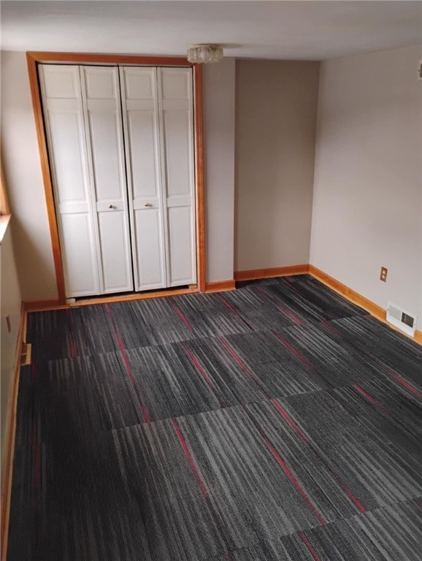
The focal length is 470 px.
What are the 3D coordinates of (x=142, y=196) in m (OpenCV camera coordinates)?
(-0.60, -0.73, 4.13)

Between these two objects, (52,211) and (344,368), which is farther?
(52,211)

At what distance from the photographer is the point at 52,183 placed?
386 centimetres

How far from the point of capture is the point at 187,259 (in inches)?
174

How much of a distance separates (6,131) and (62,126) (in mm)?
415

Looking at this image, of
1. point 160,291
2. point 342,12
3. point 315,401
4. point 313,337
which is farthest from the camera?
point 160,291

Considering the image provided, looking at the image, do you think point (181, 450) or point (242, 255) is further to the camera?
point (242, 255)

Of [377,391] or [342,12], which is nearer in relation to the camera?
[342,12]

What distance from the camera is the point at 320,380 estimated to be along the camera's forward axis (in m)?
3.03

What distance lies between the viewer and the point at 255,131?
14.4ft

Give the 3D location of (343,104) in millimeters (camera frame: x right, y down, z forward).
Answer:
(1158, -1534, 4137)

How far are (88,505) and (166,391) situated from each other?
0.94 m

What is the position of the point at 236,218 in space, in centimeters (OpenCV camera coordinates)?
(24, -60, 459)

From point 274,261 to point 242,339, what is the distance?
1503mm

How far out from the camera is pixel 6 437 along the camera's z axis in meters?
2.32

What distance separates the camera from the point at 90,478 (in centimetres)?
221

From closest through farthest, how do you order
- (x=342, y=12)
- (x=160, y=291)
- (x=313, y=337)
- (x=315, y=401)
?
(x=342, y=12) < (x=315, y=401) < (x=313, y=337) < (x=160, y=291)

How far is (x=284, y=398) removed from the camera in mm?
2836

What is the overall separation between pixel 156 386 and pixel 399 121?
2.56m

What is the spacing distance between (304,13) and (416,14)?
55 centimetres

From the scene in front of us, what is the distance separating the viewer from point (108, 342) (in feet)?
11.7

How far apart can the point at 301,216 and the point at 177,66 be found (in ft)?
6.17

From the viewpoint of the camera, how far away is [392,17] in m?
2.26
